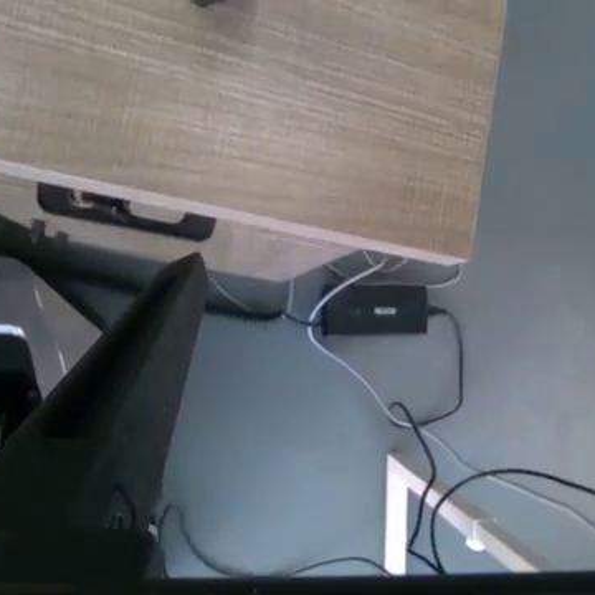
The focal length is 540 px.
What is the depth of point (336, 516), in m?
1.027
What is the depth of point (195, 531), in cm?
95.2
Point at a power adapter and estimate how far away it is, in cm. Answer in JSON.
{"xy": [369, 308], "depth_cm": 104.7}
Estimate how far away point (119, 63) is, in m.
0.266
